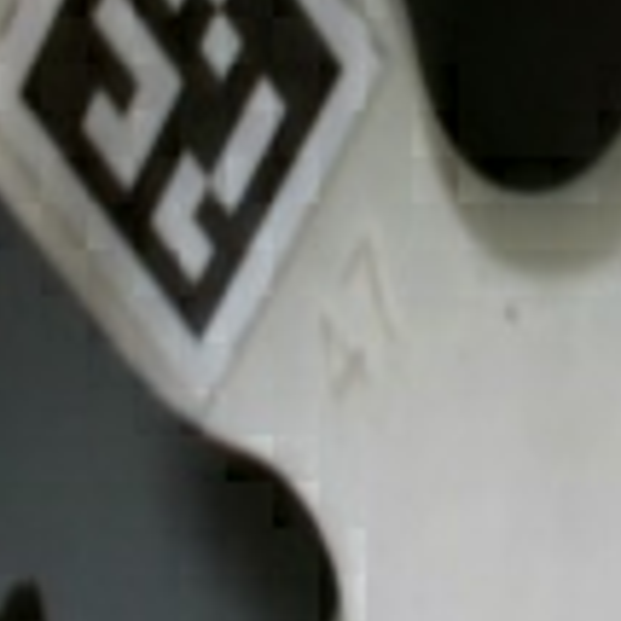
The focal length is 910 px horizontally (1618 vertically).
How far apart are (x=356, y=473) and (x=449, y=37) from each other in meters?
0.04

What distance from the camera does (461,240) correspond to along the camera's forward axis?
0.08m

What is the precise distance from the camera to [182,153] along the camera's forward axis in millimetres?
80

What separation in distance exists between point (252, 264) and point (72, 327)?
0.178 ft

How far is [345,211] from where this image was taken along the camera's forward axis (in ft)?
0.26

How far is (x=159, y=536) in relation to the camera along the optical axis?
13.6 centimetres

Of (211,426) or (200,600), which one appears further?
(200,600)

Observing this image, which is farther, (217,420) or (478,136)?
(478,136)

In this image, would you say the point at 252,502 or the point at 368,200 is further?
the point at 252,502

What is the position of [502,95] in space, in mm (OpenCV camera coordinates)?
(25, -16, 118)

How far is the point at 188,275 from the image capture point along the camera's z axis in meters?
0.08

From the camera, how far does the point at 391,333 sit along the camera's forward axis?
0.08 m

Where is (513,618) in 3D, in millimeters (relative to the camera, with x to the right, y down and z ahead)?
(20, 17, 89)

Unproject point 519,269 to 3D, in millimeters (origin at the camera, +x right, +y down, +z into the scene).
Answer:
(19, -2, 81)

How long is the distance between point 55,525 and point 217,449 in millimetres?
25

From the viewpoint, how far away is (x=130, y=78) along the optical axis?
0.259ft

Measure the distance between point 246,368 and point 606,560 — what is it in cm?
3.6

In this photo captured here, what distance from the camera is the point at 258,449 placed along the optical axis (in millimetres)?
86

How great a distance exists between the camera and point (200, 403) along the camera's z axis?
0.09 meters

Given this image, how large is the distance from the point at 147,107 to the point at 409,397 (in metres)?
0.03
